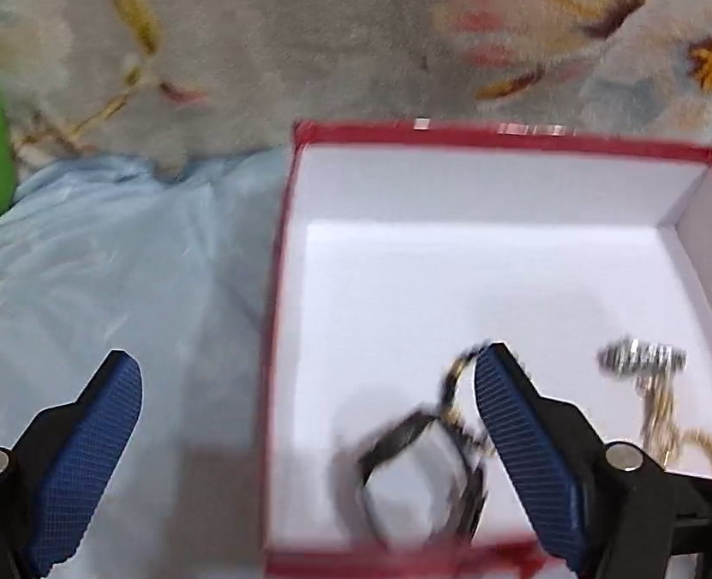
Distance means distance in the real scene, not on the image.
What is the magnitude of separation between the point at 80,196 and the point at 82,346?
0.522 ft

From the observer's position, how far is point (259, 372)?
1.039ft

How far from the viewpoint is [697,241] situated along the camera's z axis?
36.6cm

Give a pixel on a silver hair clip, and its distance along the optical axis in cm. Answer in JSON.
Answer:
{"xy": [643, 358], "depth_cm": 31.8}

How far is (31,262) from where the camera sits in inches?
13.89

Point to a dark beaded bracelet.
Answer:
[455, 382]

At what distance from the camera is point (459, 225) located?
15.12 inches

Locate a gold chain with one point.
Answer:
[660, 411]

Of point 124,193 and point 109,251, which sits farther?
point 124,193

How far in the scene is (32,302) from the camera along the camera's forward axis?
0.331m

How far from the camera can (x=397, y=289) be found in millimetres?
352

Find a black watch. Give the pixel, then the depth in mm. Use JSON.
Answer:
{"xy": [403, 477], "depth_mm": 274}

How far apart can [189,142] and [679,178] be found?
0.407 metres

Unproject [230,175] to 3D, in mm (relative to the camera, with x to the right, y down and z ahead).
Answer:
(-102, -92, 413)

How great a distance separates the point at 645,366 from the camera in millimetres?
313

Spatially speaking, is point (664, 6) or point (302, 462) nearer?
point (302, 462)

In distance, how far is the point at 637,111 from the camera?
15.69 inches

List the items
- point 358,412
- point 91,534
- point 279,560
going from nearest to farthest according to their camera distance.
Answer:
point 279,560 → point 91,534 → point 358,412

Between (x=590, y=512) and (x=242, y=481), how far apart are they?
23.5 cm

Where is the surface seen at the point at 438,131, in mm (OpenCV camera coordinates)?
(53, -98, 320)

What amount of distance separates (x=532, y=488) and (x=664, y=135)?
1.464 feet
